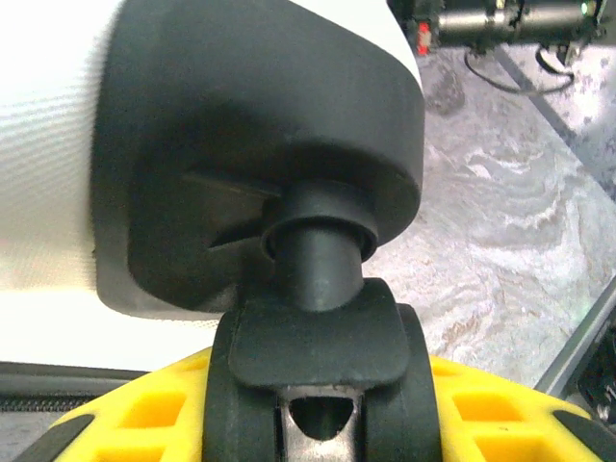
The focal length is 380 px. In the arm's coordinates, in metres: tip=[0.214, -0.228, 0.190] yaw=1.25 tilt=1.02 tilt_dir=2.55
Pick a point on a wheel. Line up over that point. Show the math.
Wheel: pixel (411, 386)
Spot straight below the gripper: (318, 373)
Error right in the image ~ 0.004 m
Error up in the image ~ -0.006 m
Image right, in the arm's axes = (cos(yaw), sin(yaw)) = (cos(1.25), sin(1.25)) = (0.315, 0.949)
Image up, in the arm's axes = (-sin(yaw), cos(yaw)) = (-0.949, 0.315)
Move = error right * image right + error up * image up = 0.004 * (0.315, 0.949) + (-0.006) * (-0.949, 0.315) = (0.007, 0.002) m
Target = tip + move = (0.214, -0.228) + (0.007, 0.002) = (0.221, -0.226) m
Distance to move = sqrt(0.007**2 + 0.002**2) = 0.007 m
Already lined up (within 0.02 m)? 0.007 < 0.02, so yes
